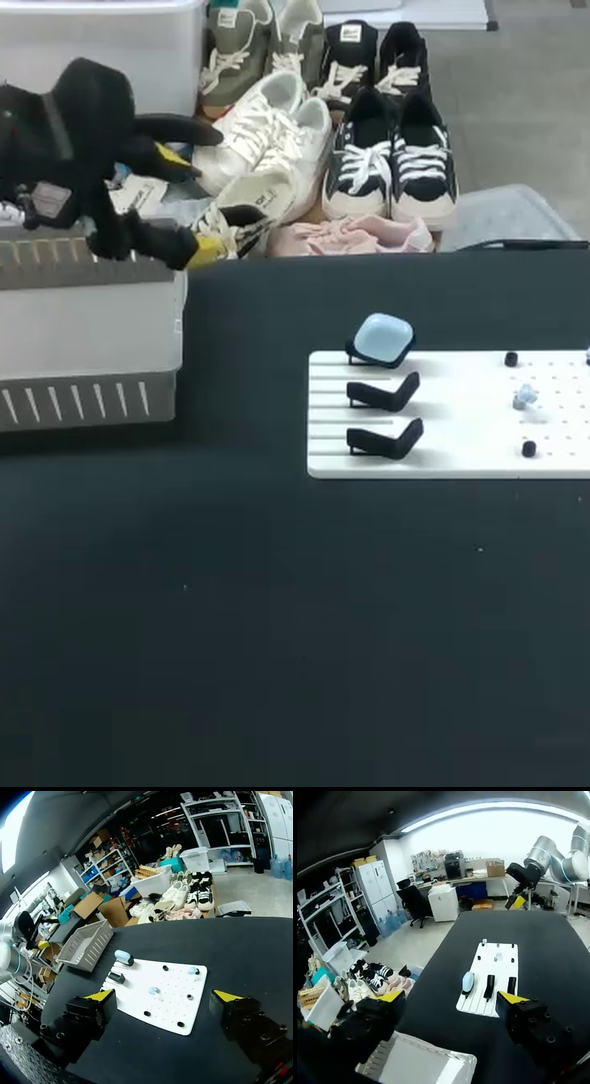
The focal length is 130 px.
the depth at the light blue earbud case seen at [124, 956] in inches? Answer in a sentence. The photo places the light blue earbud case seen at [124, 956] at a depth of 13.7 inches.
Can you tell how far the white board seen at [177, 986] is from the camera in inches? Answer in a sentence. The z-distance from the camera to the white board seen at [177, 986] is 10.4 inches.
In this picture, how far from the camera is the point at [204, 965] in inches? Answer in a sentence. The point at [204, 965] lies at roughly 10.8 inches from the camera.
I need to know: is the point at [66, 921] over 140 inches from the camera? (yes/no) No
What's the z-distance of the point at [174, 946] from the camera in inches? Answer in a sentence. As far as I can tell, the point at [174, 946] is 14.3 inches from the camera.
